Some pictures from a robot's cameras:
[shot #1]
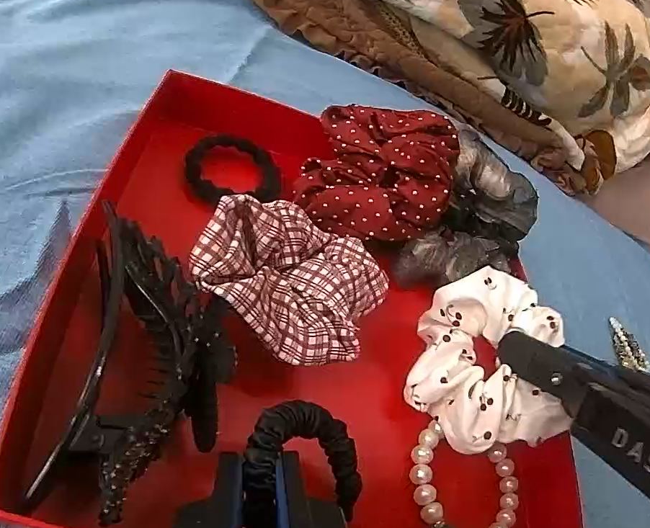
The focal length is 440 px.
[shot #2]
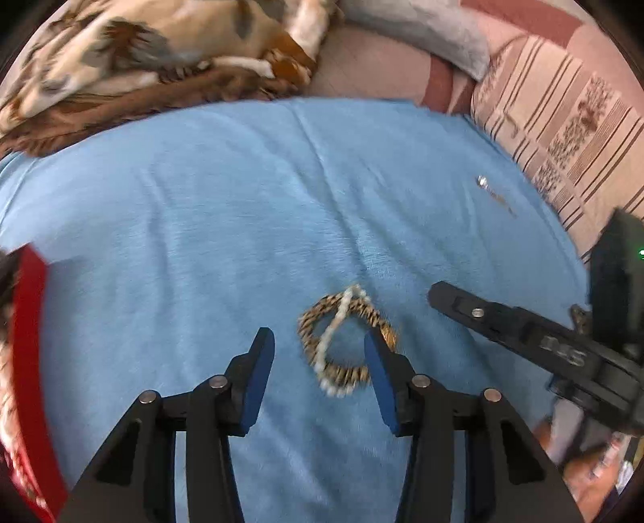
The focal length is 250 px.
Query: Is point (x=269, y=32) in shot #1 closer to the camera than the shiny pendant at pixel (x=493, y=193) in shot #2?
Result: No.
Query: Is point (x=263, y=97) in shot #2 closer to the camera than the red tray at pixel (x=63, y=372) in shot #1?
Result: No.
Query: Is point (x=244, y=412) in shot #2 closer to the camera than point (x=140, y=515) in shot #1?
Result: Yes.
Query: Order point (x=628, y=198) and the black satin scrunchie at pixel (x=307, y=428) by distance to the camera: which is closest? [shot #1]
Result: The black satin scrunchie at pixel (x=307, y=428).
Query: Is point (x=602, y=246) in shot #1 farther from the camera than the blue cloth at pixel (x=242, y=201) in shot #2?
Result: Yes.
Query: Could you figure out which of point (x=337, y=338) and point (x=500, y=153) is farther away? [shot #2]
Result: Point (x=500, y=153).
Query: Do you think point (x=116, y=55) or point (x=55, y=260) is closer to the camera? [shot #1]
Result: Point (x=55, y=260).
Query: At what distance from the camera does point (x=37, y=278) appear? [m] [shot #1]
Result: Approx. 0.147m.
